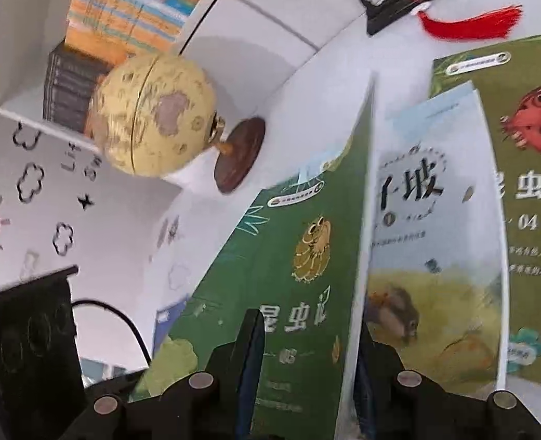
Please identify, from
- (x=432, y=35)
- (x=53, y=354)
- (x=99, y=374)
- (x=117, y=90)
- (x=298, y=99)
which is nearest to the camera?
(x=53, y=354)

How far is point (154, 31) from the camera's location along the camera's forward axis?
0.45 meters

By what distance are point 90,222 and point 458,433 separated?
184.3 centimetres

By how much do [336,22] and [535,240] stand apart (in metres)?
0.39

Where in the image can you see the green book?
(288, 285)

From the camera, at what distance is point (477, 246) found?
13.9cm

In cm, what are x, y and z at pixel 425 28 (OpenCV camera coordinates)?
(14.3, -18.5, 23.9)

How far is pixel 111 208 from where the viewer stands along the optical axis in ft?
5.48

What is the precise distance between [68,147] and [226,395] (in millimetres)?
2026

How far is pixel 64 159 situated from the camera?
5.205ft

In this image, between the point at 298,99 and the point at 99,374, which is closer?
the point at 298,99

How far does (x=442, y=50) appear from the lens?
0.22m

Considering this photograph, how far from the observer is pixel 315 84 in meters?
0.39

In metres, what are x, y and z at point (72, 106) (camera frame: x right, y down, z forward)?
(-0.430, -0.246, 0.563)

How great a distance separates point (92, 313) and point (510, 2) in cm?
181.1

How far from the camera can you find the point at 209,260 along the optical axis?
1.543 ft

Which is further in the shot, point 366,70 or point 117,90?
point 117,90

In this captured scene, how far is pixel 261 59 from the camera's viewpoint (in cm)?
45.4
